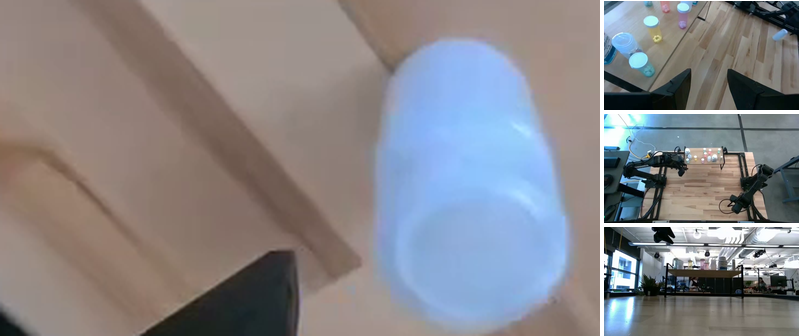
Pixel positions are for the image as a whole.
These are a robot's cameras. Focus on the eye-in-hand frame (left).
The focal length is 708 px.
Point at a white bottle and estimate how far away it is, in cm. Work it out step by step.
Pixel: (470, 189)
Edge pixels: (376, 186), (559, 186)
Apparent size = 559 − 376 = 183 px
Real size ≈ 3.0 cm
Distance from the camera = focal length × real size ÷ apparent size = 708 × 3.0 ÷ 183 = 11.6 cm
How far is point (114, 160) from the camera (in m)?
0.176
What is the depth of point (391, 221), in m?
0.110
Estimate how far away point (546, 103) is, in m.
0.167
